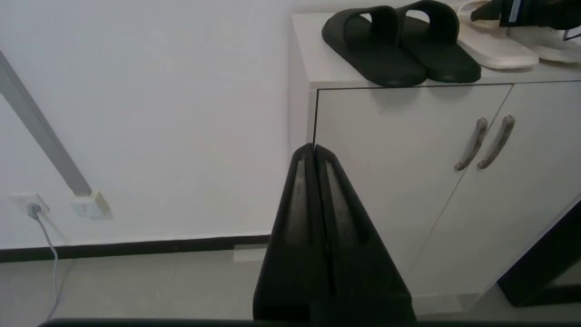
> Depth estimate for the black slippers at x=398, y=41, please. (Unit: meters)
0.341 m
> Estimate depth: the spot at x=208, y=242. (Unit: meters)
0.856 m
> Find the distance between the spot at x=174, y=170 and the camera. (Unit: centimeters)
68.1 cm
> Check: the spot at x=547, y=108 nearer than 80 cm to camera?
Yes
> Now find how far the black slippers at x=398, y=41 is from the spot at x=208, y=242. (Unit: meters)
0.727 m
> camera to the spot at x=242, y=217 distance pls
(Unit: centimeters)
80.8 cm
